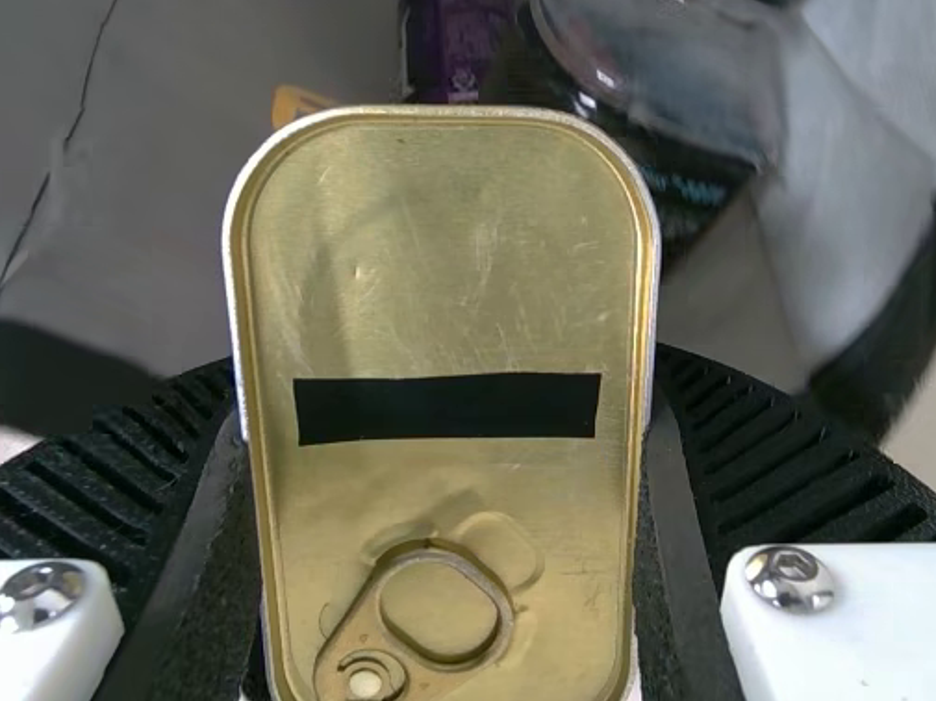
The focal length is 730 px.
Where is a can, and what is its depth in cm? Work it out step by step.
Position in the image: (440, 267)
Edge pixels: (245, 433), (642, 433)
Apparent size = 642 − 245 = 397 px
Real size ≈ 5.1 cm
Depth = focal length × real size / apparent size = 730 × 5.1 / 397 = 9.4 cm
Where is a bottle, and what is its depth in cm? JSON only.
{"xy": [645, 38], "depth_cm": 17.0}
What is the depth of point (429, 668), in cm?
10.1
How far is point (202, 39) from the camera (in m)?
0.36
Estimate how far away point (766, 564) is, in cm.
6.4
